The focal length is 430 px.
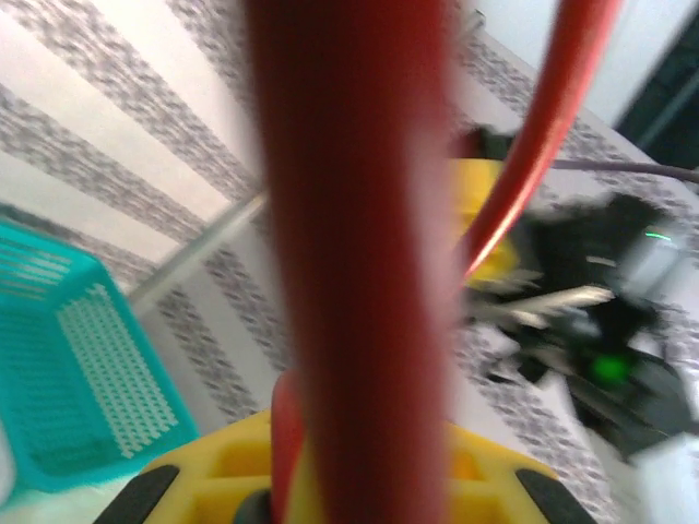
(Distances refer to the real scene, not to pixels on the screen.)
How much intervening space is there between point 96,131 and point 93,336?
0.958ft

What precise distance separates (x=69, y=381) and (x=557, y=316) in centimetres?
61.4

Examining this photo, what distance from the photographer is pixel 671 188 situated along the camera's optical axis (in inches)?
29.39

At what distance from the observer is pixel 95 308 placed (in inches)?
25.26

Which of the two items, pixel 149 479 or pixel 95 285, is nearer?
pixel 149 479

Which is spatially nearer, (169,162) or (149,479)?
(149,479)

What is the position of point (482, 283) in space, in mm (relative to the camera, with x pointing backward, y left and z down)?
(-218, -71, 9)

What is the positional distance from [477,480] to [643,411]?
0.280m

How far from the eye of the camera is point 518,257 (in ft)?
0.666

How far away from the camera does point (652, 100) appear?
7.790 ft

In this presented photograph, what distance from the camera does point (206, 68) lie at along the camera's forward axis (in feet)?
1.997

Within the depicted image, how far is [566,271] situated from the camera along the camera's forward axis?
21.3cm

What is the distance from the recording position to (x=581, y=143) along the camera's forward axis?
0.786 m

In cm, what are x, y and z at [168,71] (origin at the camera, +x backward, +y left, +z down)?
(-57.6, 23.4, -26.2)

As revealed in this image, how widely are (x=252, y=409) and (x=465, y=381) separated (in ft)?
1.288

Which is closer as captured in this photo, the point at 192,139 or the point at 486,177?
the point at 486,177

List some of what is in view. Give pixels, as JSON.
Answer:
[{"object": "thick blurred red cable", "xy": [355, 219]}]

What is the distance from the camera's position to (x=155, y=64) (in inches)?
21.92
